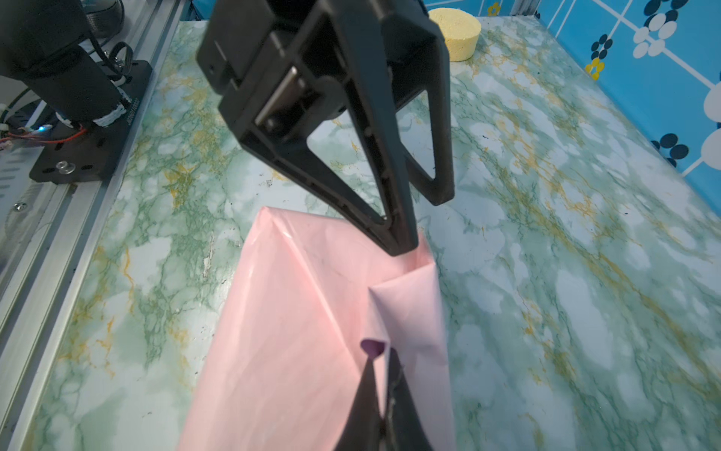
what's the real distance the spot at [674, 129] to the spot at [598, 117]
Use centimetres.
Approximately 10.8 cm.
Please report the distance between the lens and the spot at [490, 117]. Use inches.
Approximately 14.6 in.
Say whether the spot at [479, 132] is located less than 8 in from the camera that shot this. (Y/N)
N.
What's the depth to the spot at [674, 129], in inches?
Approximately 14.9 in.
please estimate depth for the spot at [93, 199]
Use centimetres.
Approximately 26.4 cm.
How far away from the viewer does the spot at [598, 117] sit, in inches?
Approximately 15.4 in.
